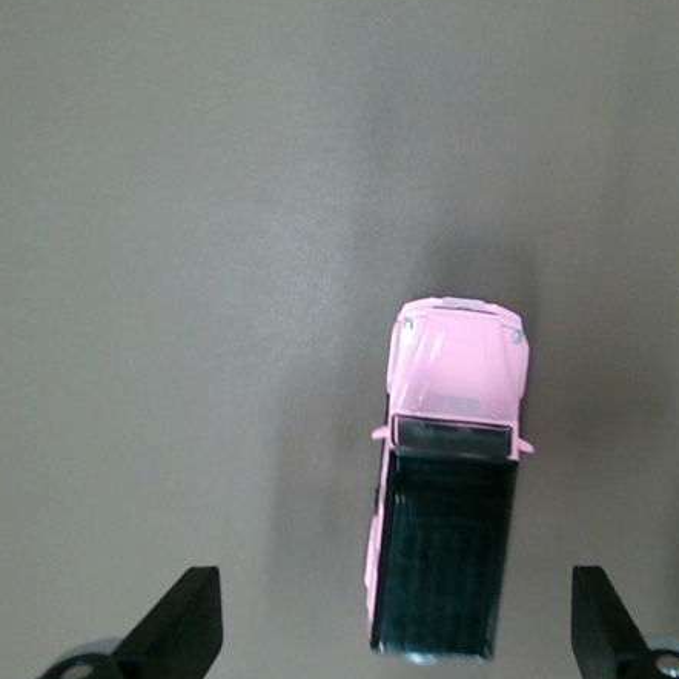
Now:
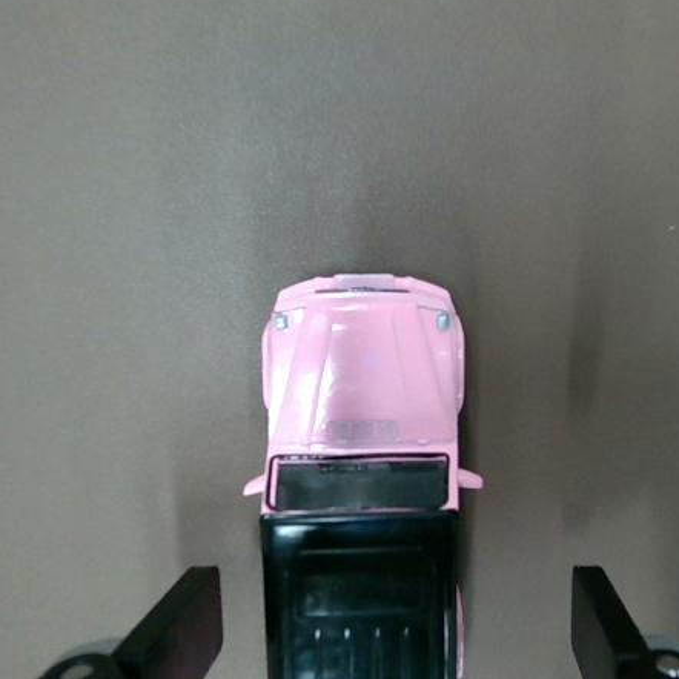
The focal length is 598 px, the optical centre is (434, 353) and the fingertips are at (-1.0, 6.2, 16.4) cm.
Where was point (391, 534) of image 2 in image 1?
[472, 472]
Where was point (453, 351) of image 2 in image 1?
[521, 358]
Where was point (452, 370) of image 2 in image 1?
[519, 371]
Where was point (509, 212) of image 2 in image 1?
[565, 266]
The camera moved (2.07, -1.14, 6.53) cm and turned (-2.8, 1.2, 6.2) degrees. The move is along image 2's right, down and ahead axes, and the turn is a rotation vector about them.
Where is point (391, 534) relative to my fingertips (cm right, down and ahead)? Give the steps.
Same point in image 1: (472, 472)
Lens distortion: small
With the camera's turn undone = (472, 472) rotated by (2.8, -1.2, -6.2) degrees = (470, 438)
Parallax in y = 438 - 534 = -96 px
Pixels from centre = 438 - 353 = 85 px
Depth = (focal length * move down - pixels from centre * move ahead) / parallax = (598 * (-1.14) - 85 * 6.53) / (-96) = (-681.72 - 555.05) / (-96) = -1236.77 / (-96) = 12.9 cm
Right of the camera = (x - centre x) * depth / focal length = (391 - 434) * 12.9 / 598 = -0.9 cm
Down from the camera = (y - centre y) * depth / focal length = (534 - 353) * 12.9 / 598 = 3.9 cm
Offset = (right, down, depth) - fingertips = (-0.9, 3.9, 12.9) - (-1.0, 6.2, 16.4) = (0.1, -2.3, -3.5) cm
Would the fingertips close on that exact spot? no
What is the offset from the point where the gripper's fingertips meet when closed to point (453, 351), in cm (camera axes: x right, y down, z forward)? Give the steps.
Same point in image 1: (521, 358)
Lens distortion: small
With the camera's turn undone = (521, 358) rotated by (2.8, -1.2, -6.2) degrees = (507, 320)
Parallax in x = 507 - 453 = 54 px
Pixels from centre = 507 - 434 = 73 px
Depth = (focal length * move right - pixels from centre * move ahead) / parallax = (598 * 2.07 - 73 * 6.53) / 54 = (1237.86 - 476.69) / 54 = 761.17 / 54 = 14.1 cm
Right of the camera = (x - centre x) * depth / focal length = (453 - 434) * 14.1 / 598 = 0.4 cm
Down from the camera = (y - centre y) * depth / focal length = (351 - 353) * 14.1 / 598 = 0.0 cm
Offset = (right, down, depth) - fingertips = (0.4, 0.0, 14.1) - (-1.0, 6.2, 16.4) = (1.4, -6.2, -2.3) cm
Would the fingertips close on that exact spot? no
